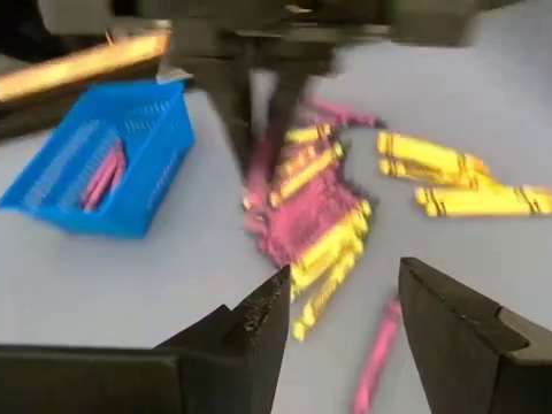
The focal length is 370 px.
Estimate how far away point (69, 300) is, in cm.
29.4
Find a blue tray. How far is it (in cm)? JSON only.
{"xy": [131, 113], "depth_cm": 38.0}
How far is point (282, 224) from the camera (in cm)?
28.4
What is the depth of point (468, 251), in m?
0.247
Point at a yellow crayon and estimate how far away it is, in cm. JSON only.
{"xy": [330, 154], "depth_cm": 31.6}
